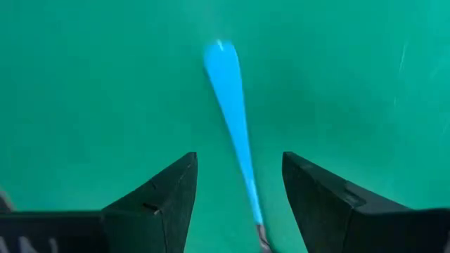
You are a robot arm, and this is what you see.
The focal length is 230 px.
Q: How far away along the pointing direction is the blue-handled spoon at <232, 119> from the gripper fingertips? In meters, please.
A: 0.039
